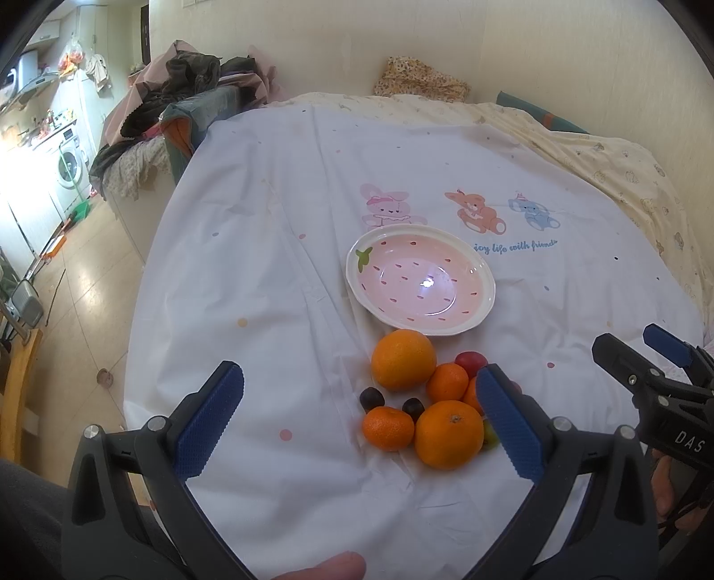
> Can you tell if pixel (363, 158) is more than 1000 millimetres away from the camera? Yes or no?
No.
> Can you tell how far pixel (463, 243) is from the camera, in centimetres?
Roughly 38.9 centimetres.
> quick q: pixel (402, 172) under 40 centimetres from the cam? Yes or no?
No.
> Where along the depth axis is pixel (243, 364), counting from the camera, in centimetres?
Roughly 24.1 centimetres.
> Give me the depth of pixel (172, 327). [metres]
Roughly 0.252 metres.
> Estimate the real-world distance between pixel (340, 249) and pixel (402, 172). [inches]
Roughly 11.2 inches.
